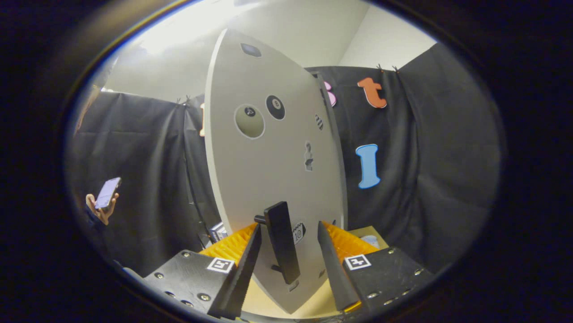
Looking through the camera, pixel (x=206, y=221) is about 95 centimeters away.
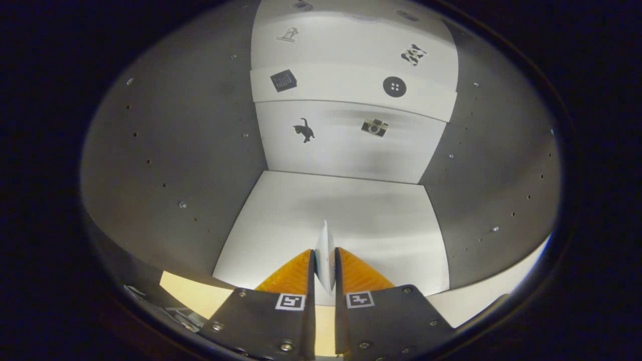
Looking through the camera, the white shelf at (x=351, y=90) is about 21 centimeters away.
